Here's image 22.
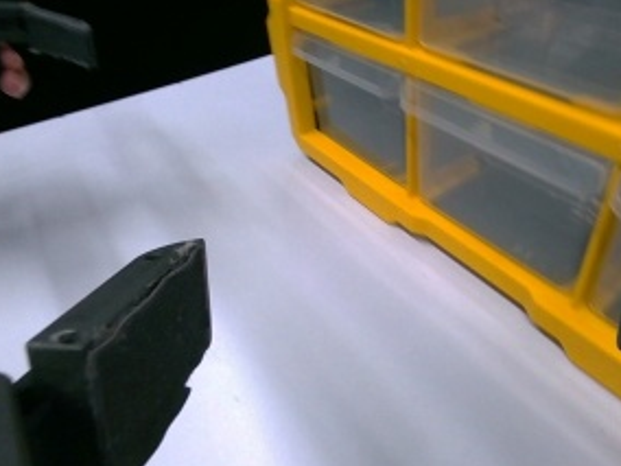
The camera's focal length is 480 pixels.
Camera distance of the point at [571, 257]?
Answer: 210 mm
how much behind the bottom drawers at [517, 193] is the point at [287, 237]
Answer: 103 mm
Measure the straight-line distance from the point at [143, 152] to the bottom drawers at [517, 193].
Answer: 339 mm
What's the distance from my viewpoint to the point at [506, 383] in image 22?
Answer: 219 mm
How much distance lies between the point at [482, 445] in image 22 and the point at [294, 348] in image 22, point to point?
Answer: 105 mm
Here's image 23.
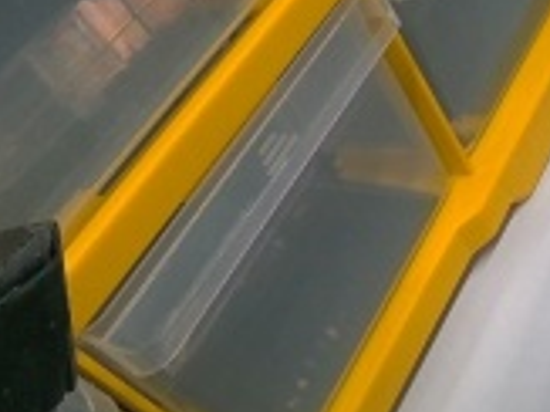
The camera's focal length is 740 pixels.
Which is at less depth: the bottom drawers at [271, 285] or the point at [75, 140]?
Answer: the point at [75, 140]
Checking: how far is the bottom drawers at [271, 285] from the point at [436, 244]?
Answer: 64 mm
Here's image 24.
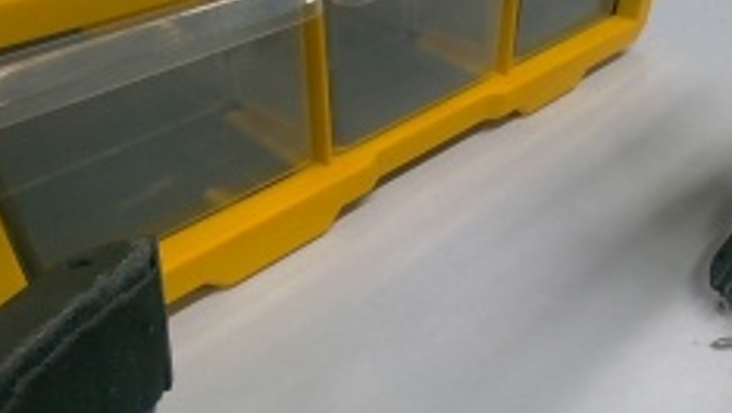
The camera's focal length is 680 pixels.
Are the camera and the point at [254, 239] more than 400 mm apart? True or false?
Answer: false
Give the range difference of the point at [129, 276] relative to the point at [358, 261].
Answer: -189 mm
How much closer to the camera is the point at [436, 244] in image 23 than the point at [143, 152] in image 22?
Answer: 215 mm
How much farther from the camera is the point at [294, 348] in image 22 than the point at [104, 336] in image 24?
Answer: 180 mm
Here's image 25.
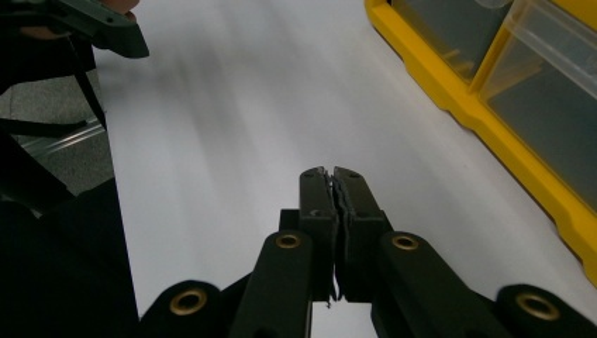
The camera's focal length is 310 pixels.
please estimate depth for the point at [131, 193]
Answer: 259 mm
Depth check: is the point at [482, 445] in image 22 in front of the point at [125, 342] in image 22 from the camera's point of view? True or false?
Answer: false
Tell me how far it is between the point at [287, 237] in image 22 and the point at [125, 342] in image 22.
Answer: 261 mm
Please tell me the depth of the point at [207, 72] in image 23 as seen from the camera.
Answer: 175 mm
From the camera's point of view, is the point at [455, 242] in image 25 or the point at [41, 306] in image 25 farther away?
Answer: the point at [41, 306] in image 25
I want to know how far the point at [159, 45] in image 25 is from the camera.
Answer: 335 mm
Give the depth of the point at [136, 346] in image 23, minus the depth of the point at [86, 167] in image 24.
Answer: -61 mm
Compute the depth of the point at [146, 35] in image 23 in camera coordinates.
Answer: 165 mm
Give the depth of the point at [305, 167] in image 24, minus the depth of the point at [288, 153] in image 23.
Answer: 104 mm
